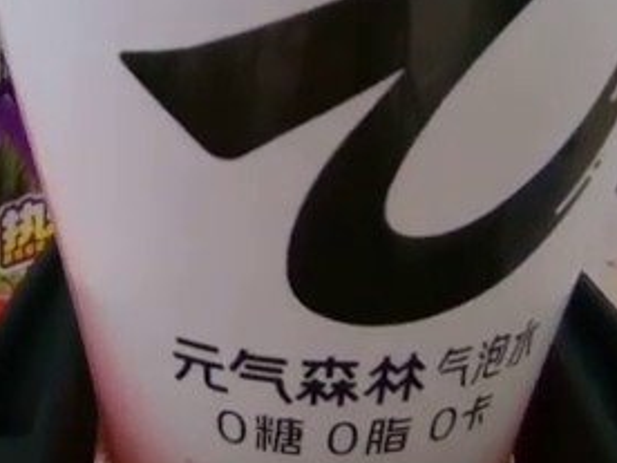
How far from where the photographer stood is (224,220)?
0.062 meters

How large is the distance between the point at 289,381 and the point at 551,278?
0.091 feet

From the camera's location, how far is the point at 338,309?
0.218ft

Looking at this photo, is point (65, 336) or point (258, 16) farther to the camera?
point (65, 336)

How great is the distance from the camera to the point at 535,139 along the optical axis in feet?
0.205

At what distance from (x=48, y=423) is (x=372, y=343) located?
0.126ft

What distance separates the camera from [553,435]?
0.093m

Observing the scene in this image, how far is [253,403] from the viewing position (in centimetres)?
7.2

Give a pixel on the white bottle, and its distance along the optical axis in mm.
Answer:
(338, 110), 57 mm

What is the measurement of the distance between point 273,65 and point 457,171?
18mm

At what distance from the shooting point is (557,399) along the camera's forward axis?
9.2 cm

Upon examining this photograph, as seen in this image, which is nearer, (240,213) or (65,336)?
(240,213)

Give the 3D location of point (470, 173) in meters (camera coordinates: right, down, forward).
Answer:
(0.013, -0.005, 0.062)

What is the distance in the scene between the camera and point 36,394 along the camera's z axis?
0.084 meters

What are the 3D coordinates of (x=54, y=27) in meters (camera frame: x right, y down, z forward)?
(-0.021, -0.016, 0.057)

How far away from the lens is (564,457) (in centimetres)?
9.0

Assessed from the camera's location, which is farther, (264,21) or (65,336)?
(65,336)
